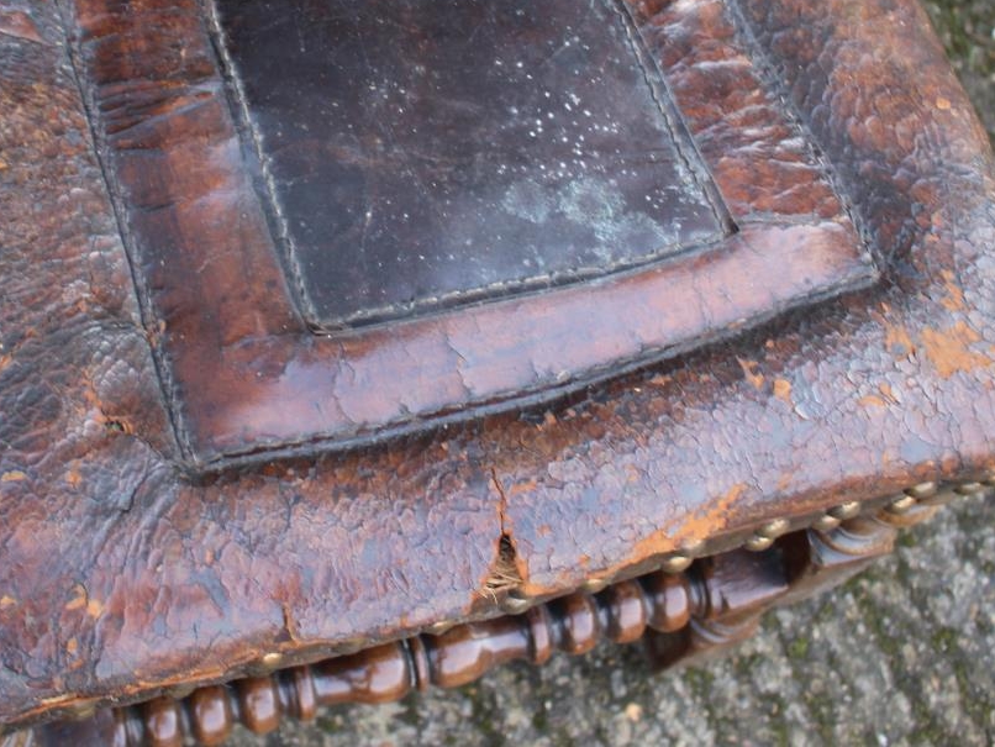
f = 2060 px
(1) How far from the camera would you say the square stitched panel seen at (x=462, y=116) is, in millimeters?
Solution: 735 mm
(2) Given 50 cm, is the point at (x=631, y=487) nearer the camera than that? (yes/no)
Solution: no
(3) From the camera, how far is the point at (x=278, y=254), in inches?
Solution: 27.9 in
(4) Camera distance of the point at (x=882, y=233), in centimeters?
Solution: 72.9 cm
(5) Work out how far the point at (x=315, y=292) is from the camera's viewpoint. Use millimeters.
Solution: 701 mm
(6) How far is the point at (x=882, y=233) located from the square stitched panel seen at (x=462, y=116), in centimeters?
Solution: 15.4 cm
